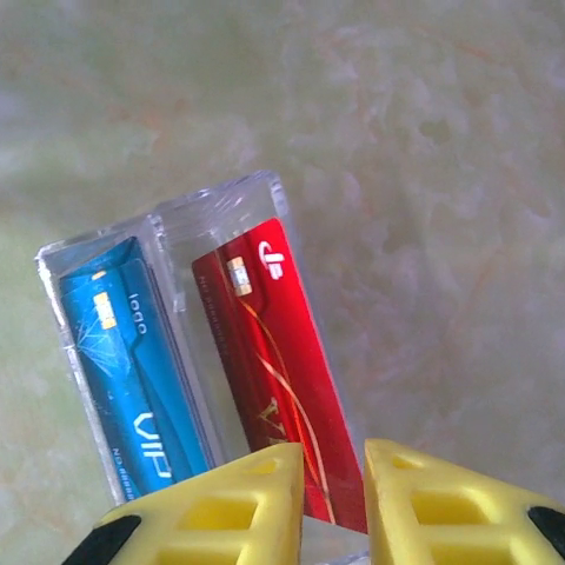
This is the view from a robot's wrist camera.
I want to know the distance between the gripper fingertips and the red credit card at (266, 336). Reply in plain English.

roughly 38 millimetres

The blue credit card at (108, 297): how far in front of the fingers, along the direction the hand points? Reply in plain English.

52 millimetres ahead.

Vertically, in the tool's frame, how far is it from the tool tip's line to the blue credit card at (108, 297)? Reply in plain English.

A correction of 11 millimetres up.

Tell me if the blue credit card at (108, 297) is further right than the fingers.

no

